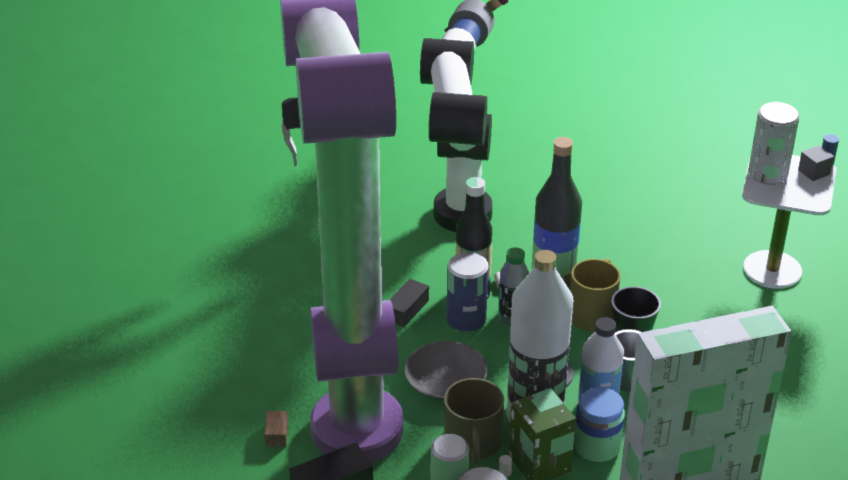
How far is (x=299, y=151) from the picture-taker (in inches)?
110.53

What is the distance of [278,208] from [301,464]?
2.261 ft

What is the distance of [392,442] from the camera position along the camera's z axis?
2.175m

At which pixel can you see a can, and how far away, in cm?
(467,292), 234.3 cm

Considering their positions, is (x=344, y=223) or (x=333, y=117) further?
(x=344, y=223)

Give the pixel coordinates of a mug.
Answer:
[593,291]

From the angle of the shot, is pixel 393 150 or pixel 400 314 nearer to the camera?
pixel 400 314

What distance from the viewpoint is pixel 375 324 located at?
2054mm

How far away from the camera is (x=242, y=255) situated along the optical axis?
255.8cm

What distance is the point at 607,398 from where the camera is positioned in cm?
214.5

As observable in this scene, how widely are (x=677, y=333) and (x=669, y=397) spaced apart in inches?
3.50

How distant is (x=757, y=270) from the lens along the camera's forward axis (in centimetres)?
251.5

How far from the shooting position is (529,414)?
6.873 ft

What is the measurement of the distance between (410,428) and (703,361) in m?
0.496

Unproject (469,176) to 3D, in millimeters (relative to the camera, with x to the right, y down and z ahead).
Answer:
(80, -111, 2556)

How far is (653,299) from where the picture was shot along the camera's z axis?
2.363 metres

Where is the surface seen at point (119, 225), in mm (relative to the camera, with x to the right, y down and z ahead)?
(-547, -26, 2624)

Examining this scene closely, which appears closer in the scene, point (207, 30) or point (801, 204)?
point (801, 204)

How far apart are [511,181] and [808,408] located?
73.6cm
